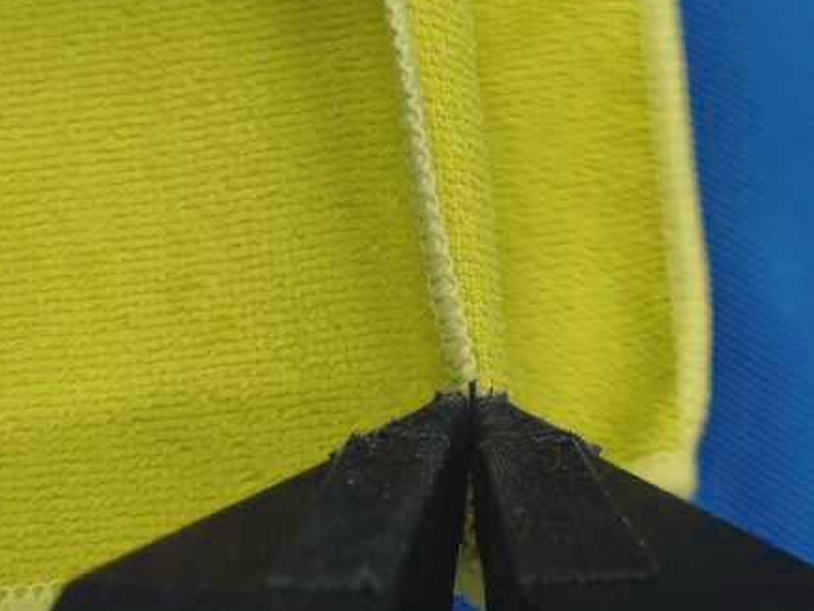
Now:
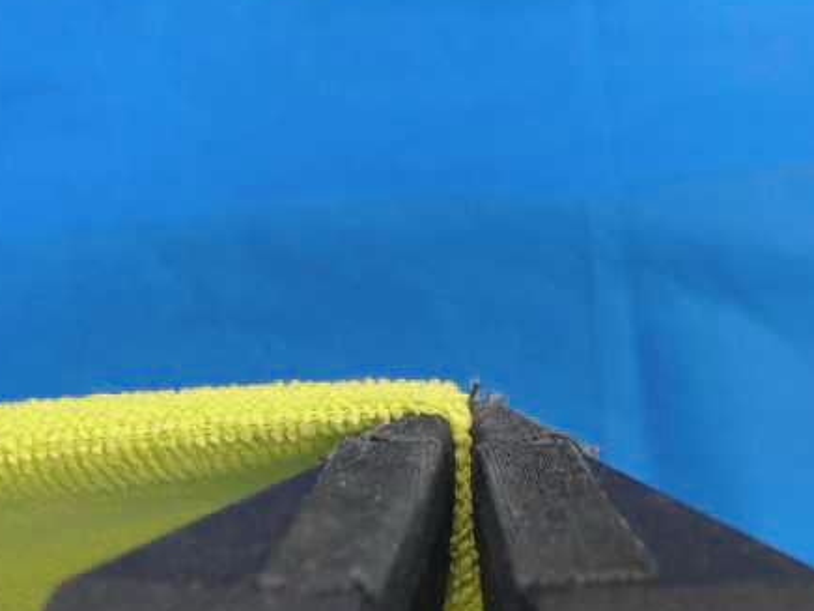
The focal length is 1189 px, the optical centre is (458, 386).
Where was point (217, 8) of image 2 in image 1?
out of view
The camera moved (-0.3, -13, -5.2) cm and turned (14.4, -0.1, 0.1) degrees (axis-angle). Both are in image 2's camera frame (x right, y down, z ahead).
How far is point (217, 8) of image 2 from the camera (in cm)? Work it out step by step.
Match in image 1: out of view, so can't triangulate
Estimated depth ≈ 27.5 cm
